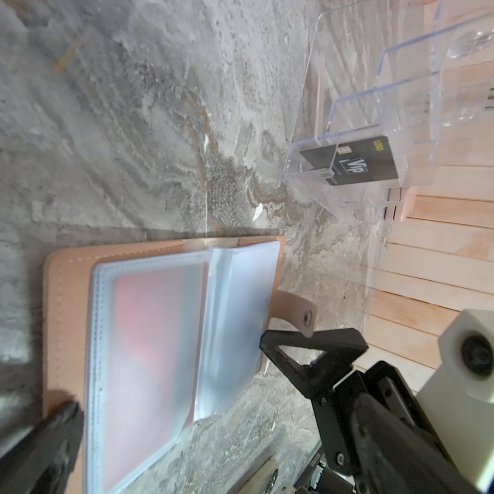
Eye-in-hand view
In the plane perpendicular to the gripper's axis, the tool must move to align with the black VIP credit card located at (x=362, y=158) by 4.1 in right and 2.2 in up.
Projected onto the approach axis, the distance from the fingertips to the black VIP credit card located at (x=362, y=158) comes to 5.6 in.
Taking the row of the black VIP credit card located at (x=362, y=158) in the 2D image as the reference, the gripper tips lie below it.
